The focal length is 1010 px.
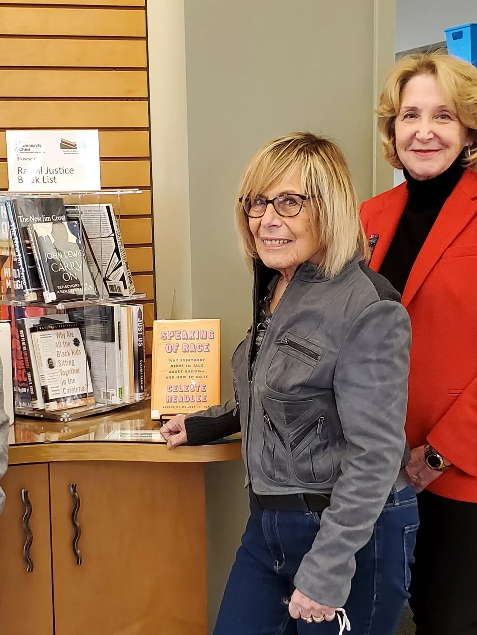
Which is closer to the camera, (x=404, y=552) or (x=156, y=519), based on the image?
(x=404, y=552)

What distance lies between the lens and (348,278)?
1923 millimetres

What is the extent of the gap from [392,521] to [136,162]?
1512 millimetres

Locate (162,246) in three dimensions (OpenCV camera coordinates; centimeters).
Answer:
(-23, -21, 298)

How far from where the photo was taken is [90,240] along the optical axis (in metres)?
2.68

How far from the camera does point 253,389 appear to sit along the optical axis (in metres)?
2.01

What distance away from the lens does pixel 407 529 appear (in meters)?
1.97

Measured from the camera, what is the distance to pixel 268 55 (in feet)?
8.69

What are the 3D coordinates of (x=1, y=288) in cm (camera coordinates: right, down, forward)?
(-65, -8, 276)

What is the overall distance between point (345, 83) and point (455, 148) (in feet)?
2.14

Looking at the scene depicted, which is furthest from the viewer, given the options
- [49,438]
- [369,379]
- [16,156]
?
[16,156]

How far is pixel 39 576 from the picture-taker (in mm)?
2422

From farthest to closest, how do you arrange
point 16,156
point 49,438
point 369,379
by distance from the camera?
point 16,156 > point 49,438 > point 369,379

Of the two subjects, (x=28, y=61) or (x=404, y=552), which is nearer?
(x=404, y=552)

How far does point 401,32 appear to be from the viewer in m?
7.30

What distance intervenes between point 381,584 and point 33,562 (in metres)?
0.89

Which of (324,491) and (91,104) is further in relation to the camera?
(91,104)

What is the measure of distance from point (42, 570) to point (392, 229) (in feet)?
3.81

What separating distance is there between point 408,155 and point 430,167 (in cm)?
6

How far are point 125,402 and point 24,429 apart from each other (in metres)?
0.32

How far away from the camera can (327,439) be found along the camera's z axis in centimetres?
192

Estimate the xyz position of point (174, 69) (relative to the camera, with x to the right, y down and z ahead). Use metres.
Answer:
(-0.17, -0.66, 2.69)

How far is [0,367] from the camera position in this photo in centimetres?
218
